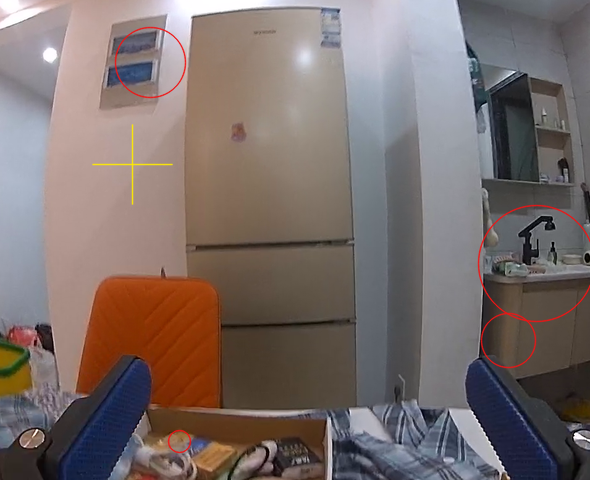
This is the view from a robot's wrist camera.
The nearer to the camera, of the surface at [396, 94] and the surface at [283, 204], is the surface at [283, 204].
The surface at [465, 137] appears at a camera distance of 1.215m.
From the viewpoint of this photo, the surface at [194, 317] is 0.715m away.
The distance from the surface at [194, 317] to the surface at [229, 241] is 0.437m.
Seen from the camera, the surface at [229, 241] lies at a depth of 1.127m.
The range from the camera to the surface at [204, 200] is 1.126m.
